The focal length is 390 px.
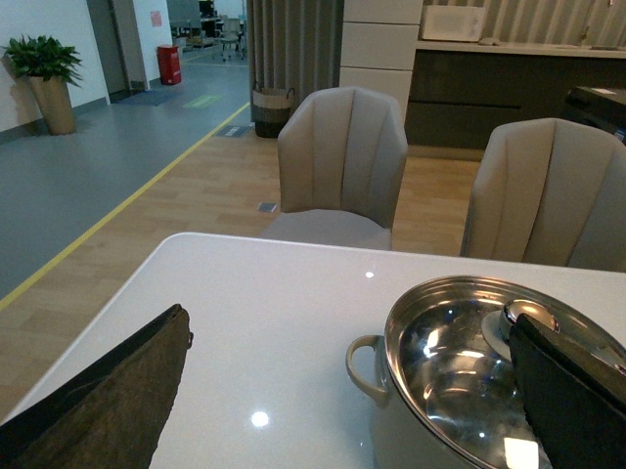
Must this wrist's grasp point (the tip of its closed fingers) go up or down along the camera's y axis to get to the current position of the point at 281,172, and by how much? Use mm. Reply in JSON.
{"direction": "up", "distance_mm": 284}

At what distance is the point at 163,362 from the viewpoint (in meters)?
0.085

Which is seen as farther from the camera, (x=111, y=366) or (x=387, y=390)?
(x=387, y=390)

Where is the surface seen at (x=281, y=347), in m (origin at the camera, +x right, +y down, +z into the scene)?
(-0.045, 0.155, 0.567)

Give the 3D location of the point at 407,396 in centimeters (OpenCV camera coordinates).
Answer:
(8.1, 13.3, 33.1)

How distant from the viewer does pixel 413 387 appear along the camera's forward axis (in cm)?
42.9

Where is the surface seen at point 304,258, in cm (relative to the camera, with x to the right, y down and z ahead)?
(-1.5, 3.5, 76.8)

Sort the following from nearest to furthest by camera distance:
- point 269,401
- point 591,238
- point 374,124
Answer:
point 269,401 → point 591,238 → point 374,124

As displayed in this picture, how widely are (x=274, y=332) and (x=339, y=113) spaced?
1078mm

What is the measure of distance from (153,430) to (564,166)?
1.303m

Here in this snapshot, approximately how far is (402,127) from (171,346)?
4.487 ft

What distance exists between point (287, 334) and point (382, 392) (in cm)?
25.6

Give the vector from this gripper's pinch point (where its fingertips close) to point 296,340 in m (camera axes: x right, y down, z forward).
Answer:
(-0.032, 0.127, 0.479)

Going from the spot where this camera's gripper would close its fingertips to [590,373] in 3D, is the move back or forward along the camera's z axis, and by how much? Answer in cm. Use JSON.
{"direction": "back", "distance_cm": 2.6}

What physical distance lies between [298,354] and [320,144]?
1.090m

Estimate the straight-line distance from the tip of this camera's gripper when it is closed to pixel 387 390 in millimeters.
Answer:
284

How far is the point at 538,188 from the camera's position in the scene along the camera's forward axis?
114.3 cm

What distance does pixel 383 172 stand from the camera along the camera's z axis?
1.422m

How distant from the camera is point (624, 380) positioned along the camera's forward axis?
7.5cm

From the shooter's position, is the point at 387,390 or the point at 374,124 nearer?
the point at 387,390

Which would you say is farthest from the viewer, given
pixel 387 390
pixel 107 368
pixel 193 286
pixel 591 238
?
pixel 591 238

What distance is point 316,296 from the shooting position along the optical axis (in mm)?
673

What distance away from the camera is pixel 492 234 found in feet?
3.821

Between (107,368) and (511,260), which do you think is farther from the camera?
(511,260)

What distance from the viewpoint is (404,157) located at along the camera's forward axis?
1343 mm

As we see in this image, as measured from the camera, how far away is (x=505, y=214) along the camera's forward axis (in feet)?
3.788

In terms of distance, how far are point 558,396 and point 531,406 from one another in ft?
0.033
